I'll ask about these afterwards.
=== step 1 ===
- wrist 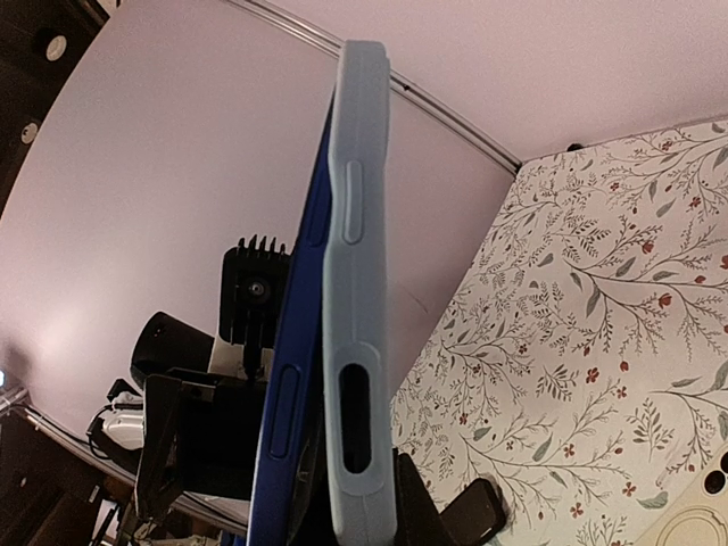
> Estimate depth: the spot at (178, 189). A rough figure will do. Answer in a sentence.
It's about 0.66 meters away.
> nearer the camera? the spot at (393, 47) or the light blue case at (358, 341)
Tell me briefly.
The light blue case at (358, 341), it seems.
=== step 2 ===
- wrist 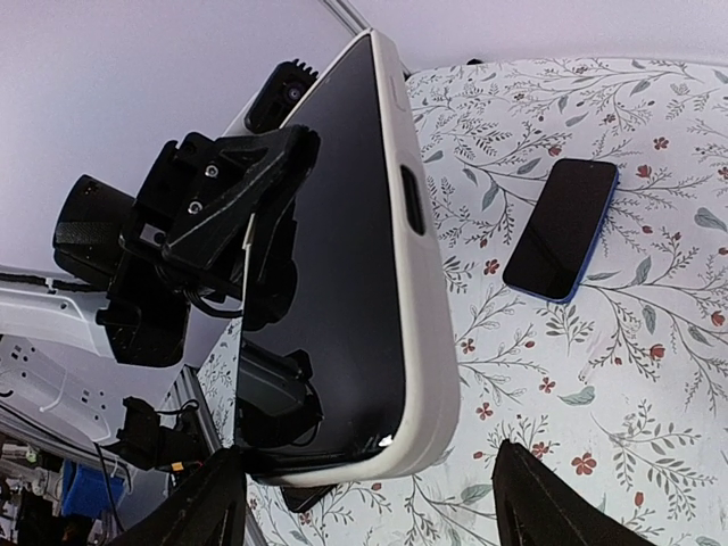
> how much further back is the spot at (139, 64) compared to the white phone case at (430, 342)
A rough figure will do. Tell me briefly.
By about 0.42 meters.
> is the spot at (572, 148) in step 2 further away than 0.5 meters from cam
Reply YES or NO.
NO
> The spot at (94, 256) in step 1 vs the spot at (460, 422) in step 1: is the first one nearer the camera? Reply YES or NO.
NO
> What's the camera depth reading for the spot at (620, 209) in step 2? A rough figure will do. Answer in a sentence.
That's 0.29 meters.
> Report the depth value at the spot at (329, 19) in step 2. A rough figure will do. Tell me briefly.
Maybe 0.63 meters.
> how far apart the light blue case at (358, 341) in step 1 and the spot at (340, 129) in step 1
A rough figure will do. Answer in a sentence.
They're about 0.04 meters apart.
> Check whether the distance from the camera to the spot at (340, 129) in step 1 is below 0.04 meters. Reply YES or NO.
NO
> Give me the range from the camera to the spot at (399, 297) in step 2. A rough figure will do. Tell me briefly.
Roughly 0.07 meters.
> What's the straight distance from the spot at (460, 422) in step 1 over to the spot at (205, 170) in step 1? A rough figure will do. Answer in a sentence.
It's about 0.61 meters.
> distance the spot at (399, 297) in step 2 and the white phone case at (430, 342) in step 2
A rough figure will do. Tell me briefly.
roughly 0.01 meters
